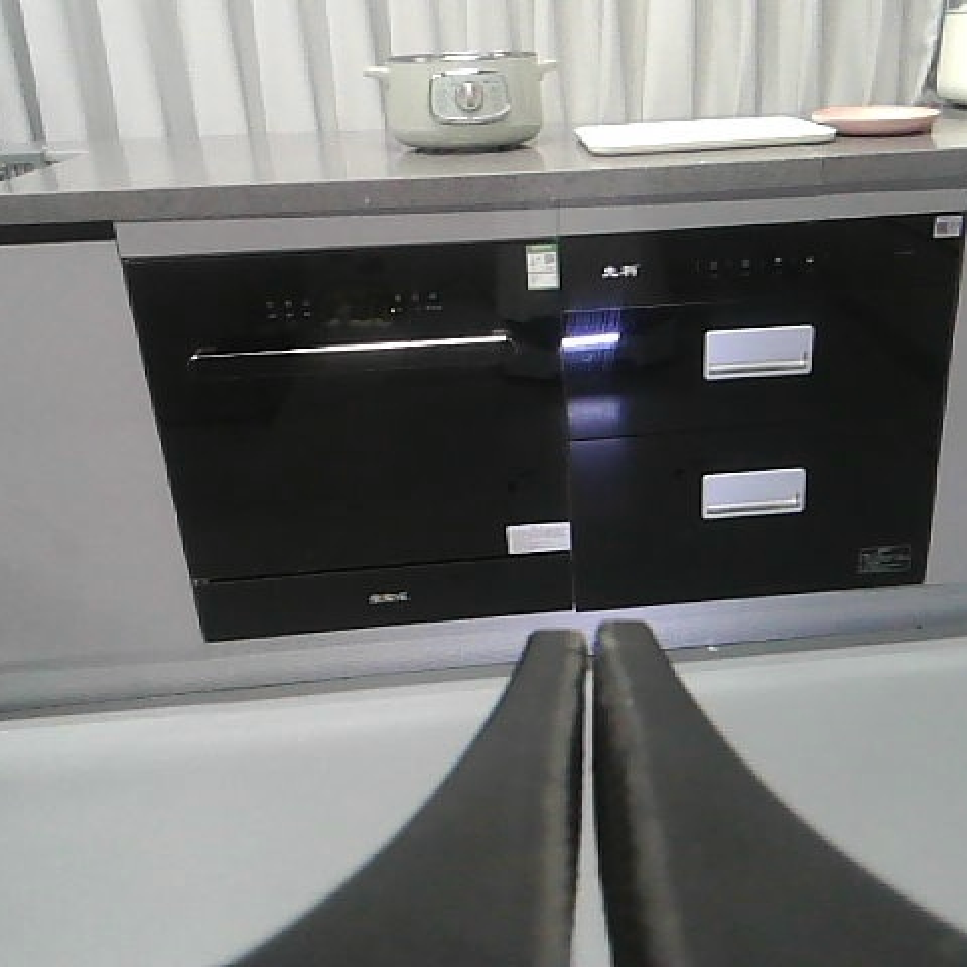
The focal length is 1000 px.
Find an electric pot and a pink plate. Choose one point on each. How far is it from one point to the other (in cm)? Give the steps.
Electric pot: pixel (450, 101), depth ≈ 146.7 cm
Pink plate: pixel (875, 119), depth ≈ 150.0 cm
Gap across the image ≈ 63.1 cm
Depth gap = 150.0 - 146.7 = 3.3 cm
Total distance = √(gap across the image² + depth gap²) = √(63.1² + 3.3²) = 63.2 cm
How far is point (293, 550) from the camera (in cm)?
152.7
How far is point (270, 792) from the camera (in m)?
1.417
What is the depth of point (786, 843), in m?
0.074
